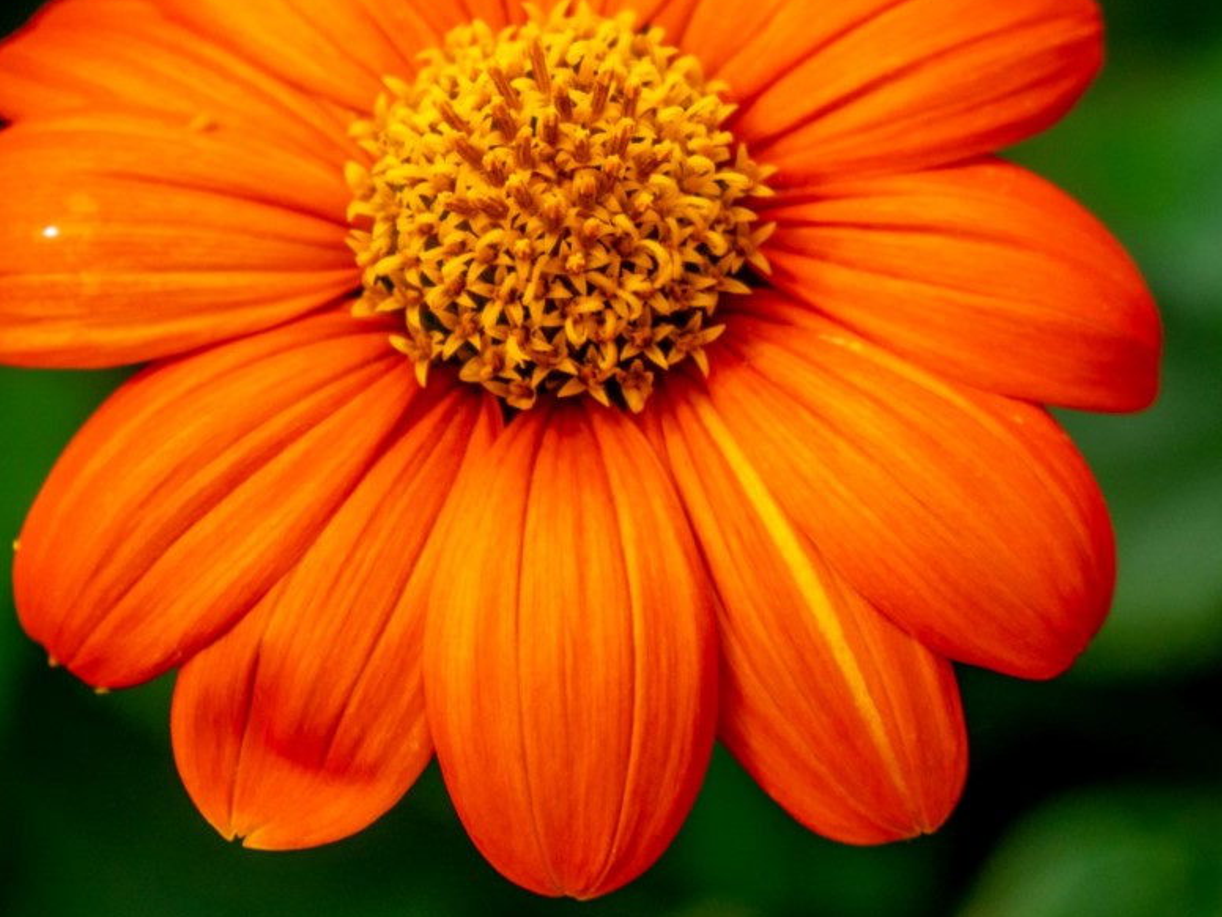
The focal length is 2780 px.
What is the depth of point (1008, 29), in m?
0.17
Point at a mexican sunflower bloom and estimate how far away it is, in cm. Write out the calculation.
Location: (551, 290)
Opposite edges: (3, 44), (1109, 545)
Apparent span = sqrt((1109 - 3)**2 + (545 - 44)**2) = 1214 px
Real span ~ 7.5 cm
Depth = focal length * real span / apparent span = 2780 * 7.5 / 1214 = 17.2 cm
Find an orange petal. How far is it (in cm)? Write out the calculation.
Location: (572, 653)
Opposite edges: (562, 412), (577, 894)
Apparent span = sqrt((577 - 562)**2 + (894 - 412)**2) = 482 px
Real span ~ 2.8 cm
Depth = focal length * real span / apparent span = 2780 * 2.8 / 482 = 16.1 cm
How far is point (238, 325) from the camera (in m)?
0.17
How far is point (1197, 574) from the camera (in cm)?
24.3
